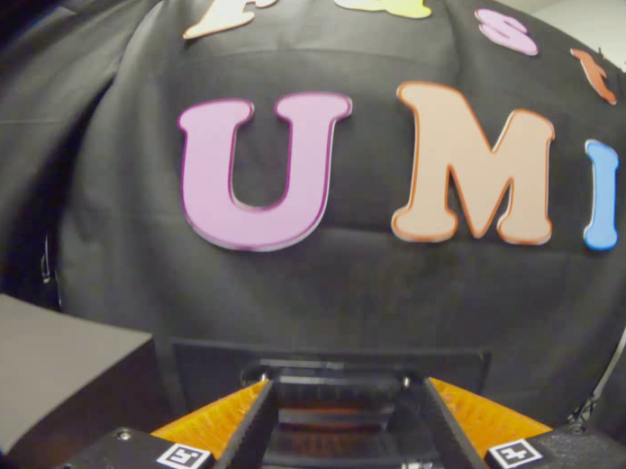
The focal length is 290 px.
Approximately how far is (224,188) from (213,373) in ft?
1.180

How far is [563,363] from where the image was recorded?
1.576 feet

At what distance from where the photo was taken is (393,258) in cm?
50.5

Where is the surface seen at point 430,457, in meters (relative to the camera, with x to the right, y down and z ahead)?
(0.151, 0.355, 0.271)

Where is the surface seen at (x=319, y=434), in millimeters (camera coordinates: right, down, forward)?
(-3, 285, 291)

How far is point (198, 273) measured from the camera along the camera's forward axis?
0.538 m

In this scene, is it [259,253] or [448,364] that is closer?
[448,364]

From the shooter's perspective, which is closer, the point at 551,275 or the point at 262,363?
the point at 262,363

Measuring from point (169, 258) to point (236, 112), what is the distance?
0.343 m

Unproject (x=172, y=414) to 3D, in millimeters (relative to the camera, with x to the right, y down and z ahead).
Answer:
(-221, 286, 317)

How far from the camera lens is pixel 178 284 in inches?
21.29

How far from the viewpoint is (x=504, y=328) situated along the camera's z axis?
49.3cm

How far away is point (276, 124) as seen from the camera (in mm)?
498

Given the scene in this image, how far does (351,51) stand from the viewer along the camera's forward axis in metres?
0.475

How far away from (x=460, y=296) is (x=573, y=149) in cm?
49.1

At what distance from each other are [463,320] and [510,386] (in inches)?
10.76

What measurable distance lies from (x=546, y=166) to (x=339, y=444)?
68.9cm

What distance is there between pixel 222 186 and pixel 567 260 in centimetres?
74.7

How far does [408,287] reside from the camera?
0.507 meters

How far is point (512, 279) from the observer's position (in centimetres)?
48.9
